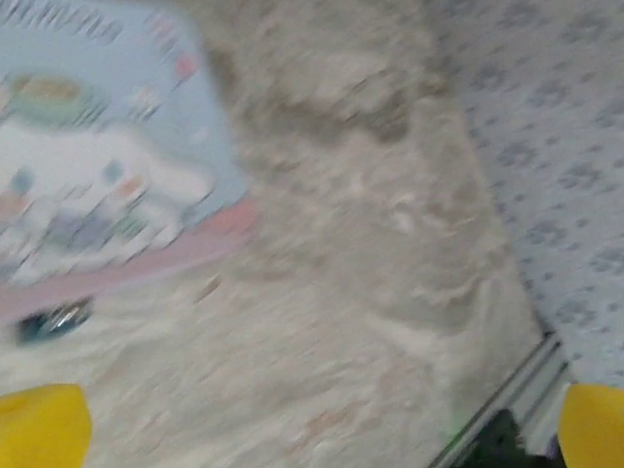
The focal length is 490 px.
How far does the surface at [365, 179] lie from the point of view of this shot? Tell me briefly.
Relative to the camera, the surface at [365, 179] sits at a depth of 457 millimetres.
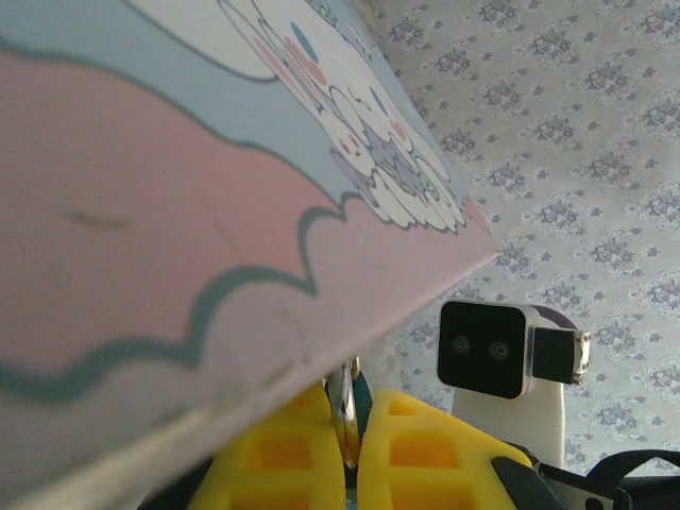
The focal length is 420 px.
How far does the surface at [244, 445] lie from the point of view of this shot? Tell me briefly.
Relative to the camera, the surface at [244, 445] sits at a depth of 66 millimetres.
